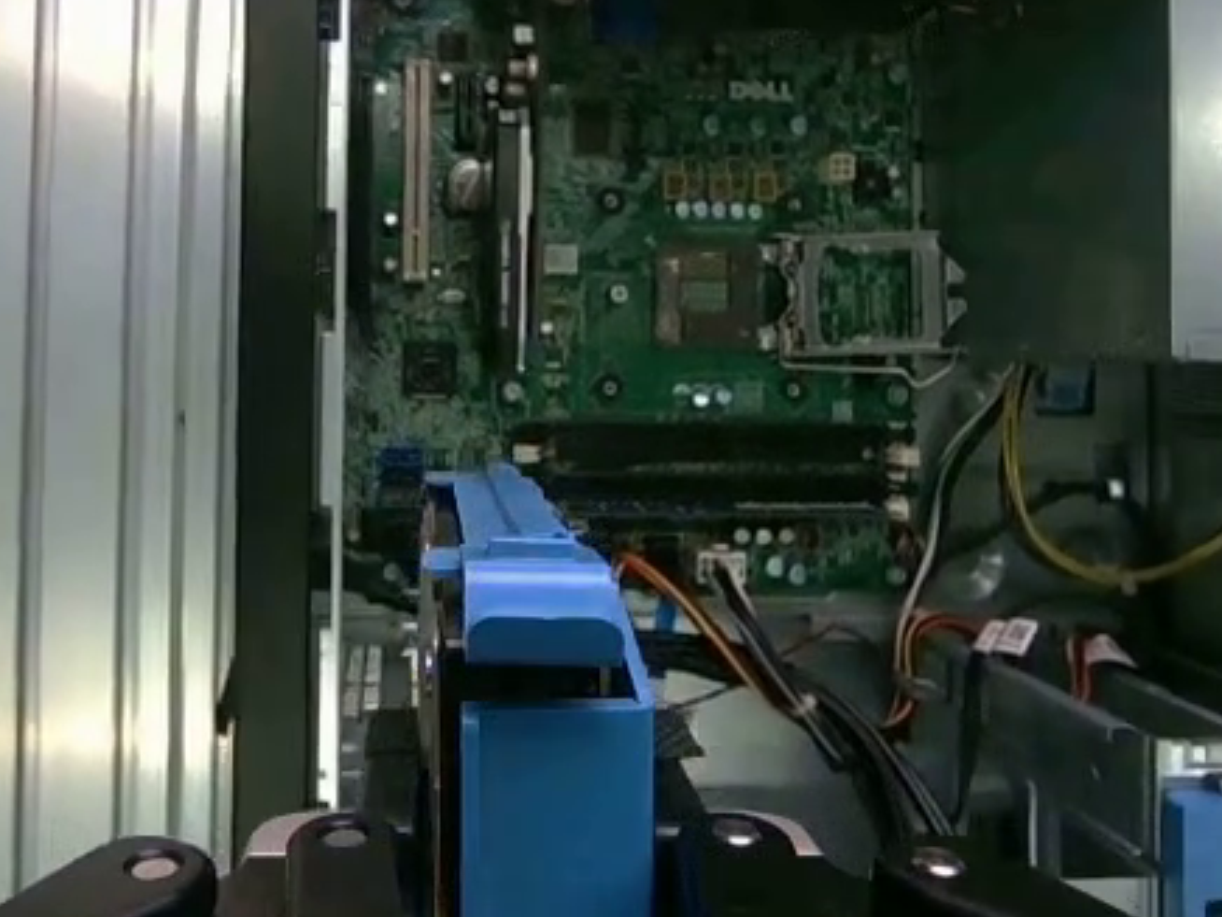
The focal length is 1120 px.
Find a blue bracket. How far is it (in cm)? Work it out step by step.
Location: (556, 769)
Edges: (461, 718), (651, 699)
Span in the image = √((651 - 461)² + (718 - 699)²) = 191 px
Real span ≈ 2.1 cm
Depth = focal length · real span / span in the image = 1120 · 2.1 / 191 = 12.3 cm
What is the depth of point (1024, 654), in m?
0.367
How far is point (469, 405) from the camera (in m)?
0.440
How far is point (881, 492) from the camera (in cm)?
43.6
